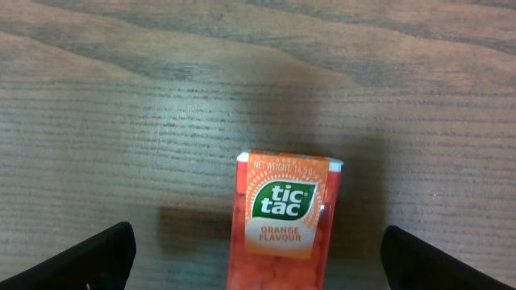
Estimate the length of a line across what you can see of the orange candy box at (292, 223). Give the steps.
Actual size: about 3.6 cm
Edge pixels: (232, 219), (331, 227)
Size in the image = sqrt((331 - 232)^2 + (227 - 219)^2) = 99 px
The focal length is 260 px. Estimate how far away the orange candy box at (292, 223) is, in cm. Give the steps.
Distance from the camera = focal length * actual size / size in the image = 260 * 3.6 / 99 = 9.5 cm
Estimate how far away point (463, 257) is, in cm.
10.8
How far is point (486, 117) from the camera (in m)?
0.102
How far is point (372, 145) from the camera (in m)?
0.105
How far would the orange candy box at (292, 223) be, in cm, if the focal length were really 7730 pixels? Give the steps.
Distance from the camera = focal length * actual size / size in the image = 7730 * 3.6 / 99 = 281.1 cm
